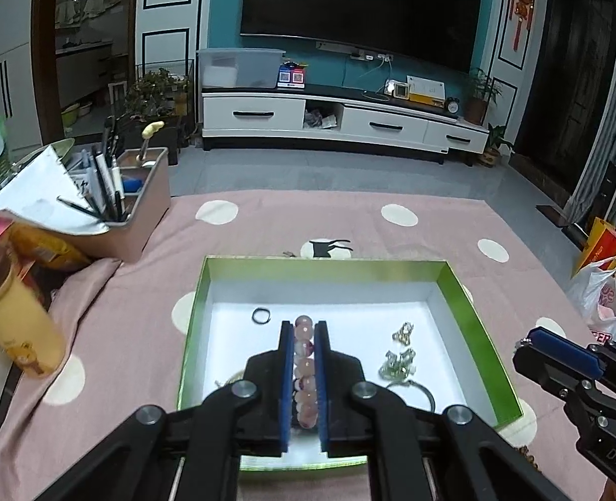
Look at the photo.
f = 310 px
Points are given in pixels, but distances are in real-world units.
Let me check the distance from pixel (299,237) to pixel (334,417). Use a full sentence.
The actual distance between pixel (299,237) and pixel (334,417) is close to 1.3 ft.
How far from the camera would you say pixel (105,40) is? Tell me briefly.
Measured from the camera, pixel (105,40) is 7.8 ft away.
What distance is there between pixel (372,170) and pixel (513,293)? Tell me briefly.
Going straight from pixel (372,170) to pixel (513,293) covers 4.9 ft.
What depth would a depth sensor at the camera report for pixel (334,417)? Tell me briefly.
Pixel (334,417) lies at roughly 0.2 ft from the camera.
